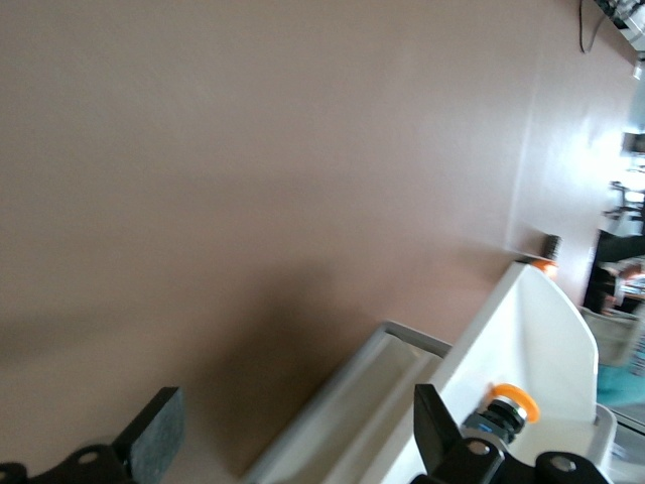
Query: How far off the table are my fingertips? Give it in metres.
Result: 0.213
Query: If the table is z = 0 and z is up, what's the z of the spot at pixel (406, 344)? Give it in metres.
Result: 0.058
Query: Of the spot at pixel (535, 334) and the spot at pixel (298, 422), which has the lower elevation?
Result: spot at pixel (298, 422)
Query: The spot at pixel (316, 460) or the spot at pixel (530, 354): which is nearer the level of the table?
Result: spot at pixel (316, 460)
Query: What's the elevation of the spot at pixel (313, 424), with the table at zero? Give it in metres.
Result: 0.035
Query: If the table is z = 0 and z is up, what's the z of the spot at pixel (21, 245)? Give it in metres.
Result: 0.000
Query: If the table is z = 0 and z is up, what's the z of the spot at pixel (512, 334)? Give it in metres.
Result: 0.202
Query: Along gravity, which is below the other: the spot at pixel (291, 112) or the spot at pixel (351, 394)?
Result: spot at pixel (291, 112)
